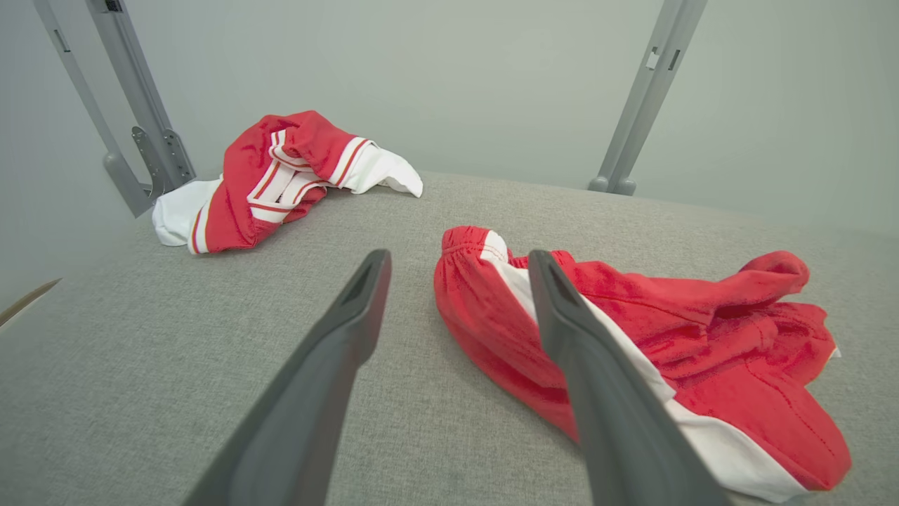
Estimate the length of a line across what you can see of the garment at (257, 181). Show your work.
True size ≈ 21.8 cm
Endpoints: (153, 214), (376, 145)
Apparent size = √((376 - 153)² + (214 - 145)²) = 233 px
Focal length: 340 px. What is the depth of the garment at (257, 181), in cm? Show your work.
Depth = focal length × true size / apparent size = 340 × 21.8 / 233 = 31.8 cm
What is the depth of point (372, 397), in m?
0.205
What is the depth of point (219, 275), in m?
0.262
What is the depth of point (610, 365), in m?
0.070
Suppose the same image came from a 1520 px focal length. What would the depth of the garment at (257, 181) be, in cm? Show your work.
Depth = focal length × true size / apparent size = 1520 × 21.8 / 233 = 142.2 cm
